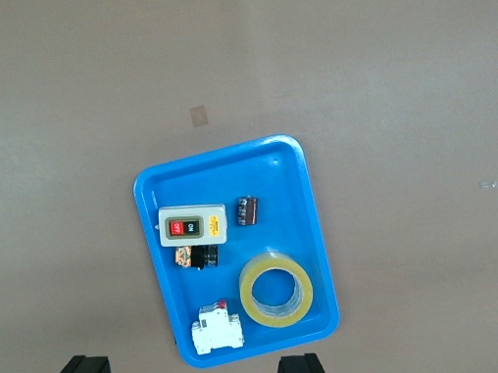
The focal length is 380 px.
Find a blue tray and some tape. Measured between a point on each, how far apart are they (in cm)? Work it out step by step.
Blue tray: at (265, 168), depth ≈ 59.8 cm
Tape: at (288, 313), depth ≈ 59.0 cm
Gap across the image ≈ 22.9 cm
Depth gap = 59.8 - 59.0 = 0.8 cm
Total distance = √(gap across the image² + depth gap²) = √(22.9² + 0.8²) = 22.9 cm
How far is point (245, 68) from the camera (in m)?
0.58
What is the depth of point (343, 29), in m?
0.57
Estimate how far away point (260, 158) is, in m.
0.60
